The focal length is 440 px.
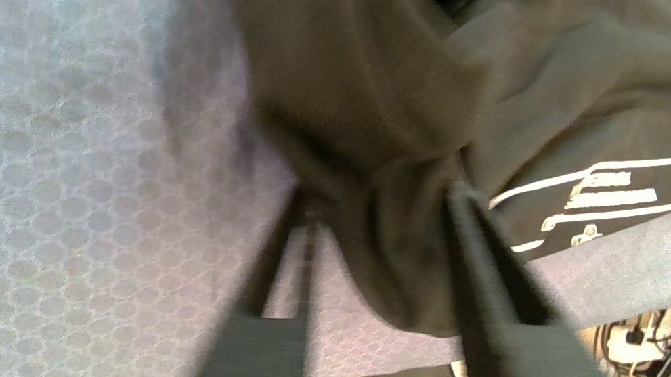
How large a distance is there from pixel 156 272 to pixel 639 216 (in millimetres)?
213

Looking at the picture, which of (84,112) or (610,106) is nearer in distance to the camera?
(84,112)

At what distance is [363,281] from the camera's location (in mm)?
134

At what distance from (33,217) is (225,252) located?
0.053m

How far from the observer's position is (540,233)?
0.582 feet

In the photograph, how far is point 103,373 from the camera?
0.136 meters

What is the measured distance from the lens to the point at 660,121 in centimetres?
20.7

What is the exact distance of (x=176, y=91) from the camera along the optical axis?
0.431 feet

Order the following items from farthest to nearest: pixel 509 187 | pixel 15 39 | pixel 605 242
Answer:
pixel 605 242
pixel 509 187
pixel 15 39

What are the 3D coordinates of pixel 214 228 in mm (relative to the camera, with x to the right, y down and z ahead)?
(-38, 13, 141)

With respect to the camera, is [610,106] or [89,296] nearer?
[89,296]

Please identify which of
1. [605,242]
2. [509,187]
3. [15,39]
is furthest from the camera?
[605,242]

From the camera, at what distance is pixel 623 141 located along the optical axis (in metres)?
0.192

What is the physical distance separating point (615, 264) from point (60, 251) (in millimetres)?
269

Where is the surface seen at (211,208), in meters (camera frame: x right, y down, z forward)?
(-0.039, 0.006, 0.140)

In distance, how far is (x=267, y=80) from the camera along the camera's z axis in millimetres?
119

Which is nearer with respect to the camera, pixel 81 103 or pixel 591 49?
pixel 81 103

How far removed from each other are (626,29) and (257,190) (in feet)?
0.570

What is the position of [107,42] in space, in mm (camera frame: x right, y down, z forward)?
(-63, -40, 124)

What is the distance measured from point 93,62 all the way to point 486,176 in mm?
125

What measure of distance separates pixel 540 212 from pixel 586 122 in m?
0.044

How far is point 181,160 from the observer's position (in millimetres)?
134

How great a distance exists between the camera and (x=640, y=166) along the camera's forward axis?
0.200 metres
